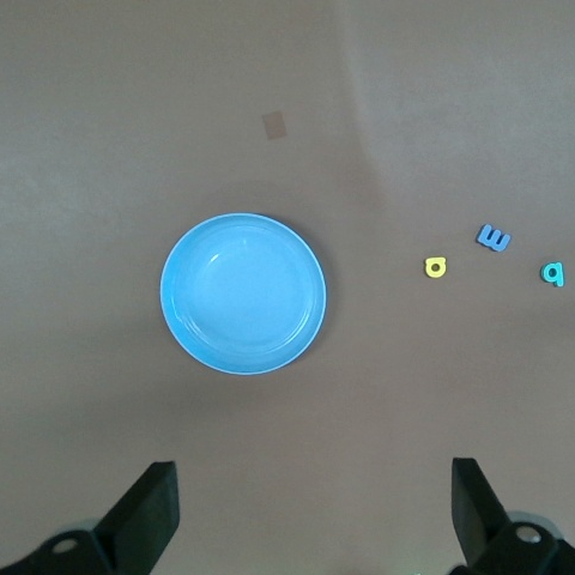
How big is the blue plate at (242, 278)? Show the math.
Real size ≈ 19.7 cm
Opposite edges: (161, 294), (325, 294)
Size in the image = 325 - 161 = 164 px
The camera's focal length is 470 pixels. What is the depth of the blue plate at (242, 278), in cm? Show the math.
Distance from the camera = focal length * real size / size in the image = 470 * 19.7 / 164 = 56.5 cm
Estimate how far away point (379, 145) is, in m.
0.557
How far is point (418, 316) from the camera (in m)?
0.596
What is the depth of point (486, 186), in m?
0.570
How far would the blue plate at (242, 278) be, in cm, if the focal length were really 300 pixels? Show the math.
Distance from the camera = focal length * real size / size in the image = 300 * 19.7 / 164 = 36.0 cm
